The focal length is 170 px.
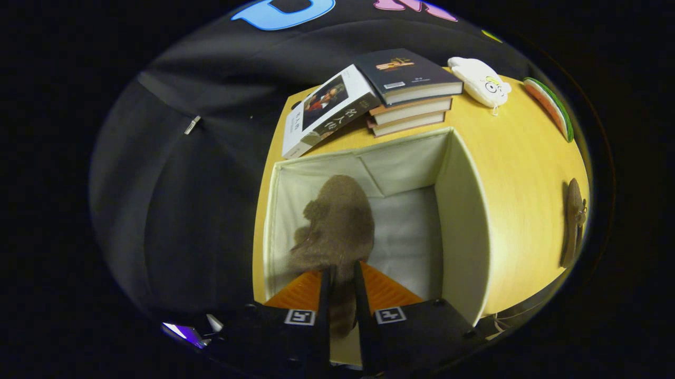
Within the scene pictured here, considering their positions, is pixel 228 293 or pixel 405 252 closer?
pixel 405 252

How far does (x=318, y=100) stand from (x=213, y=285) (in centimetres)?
89.1

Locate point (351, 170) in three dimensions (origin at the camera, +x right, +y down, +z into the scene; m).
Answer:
(0.010, -0.036, 0.204)

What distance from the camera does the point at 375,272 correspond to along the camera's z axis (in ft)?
0.392

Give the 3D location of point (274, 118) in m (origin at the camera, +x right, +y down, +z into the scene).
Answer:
(-0.332, -0.431, 0.711)

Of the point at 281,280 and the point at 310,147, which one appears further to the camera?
the point at 310,147

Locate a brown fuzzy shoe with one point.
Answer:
(338, 226)

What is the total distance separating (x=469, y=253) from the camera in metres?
0.121

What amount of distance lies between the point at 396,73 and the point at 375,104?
100 millimetres

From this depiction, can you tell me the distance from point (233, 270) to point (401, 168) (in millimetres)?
854

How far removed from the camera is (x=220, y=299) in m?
0.489

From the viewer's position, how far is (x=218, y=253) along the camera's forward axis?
0.601 metres

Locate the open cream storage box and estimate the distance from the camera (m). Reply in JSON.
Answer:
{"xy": [464, 210], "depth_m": 0.140}

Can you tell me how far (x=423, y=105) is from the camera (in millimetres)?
255

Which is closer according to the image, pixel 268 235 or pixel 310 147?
pixel 268 235

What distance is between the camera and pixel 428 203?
265 millimetres

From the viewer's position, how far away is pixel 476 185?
0.351 feet

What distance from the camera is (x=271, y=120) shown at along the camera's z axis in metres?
0.720

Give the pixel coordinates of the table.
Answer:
(527,158)

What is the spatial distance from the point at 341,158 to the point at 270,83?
64.7 centimetres
